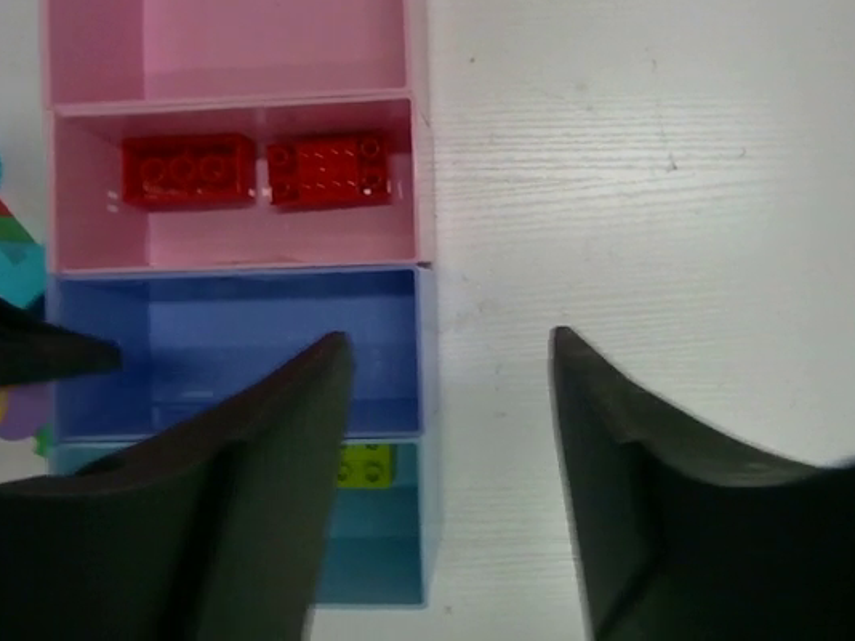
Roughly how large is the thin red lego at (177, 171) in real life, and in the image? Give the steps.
Actual size ≈ 6.7 cm
Edges: (124, 173), (254, 169)
Size in the image = √((254 - 124)² + (173 - 169)²) = 130 px
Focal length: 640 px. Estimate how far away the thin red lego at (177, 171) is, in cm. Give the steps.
Depth = focal length × actual size / size in the image = 640 × 6.7 / 130 = 33.0 cm
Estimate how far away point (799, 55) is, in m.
0.34
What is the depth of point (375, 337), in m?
0.34
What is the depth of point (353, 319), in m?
0.34
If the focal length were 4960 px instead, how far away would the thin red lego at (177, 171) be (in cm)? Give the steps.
Depth = focal length × actual size / size in the image = 4960 × 6.7 / 130 = 255.6 cm
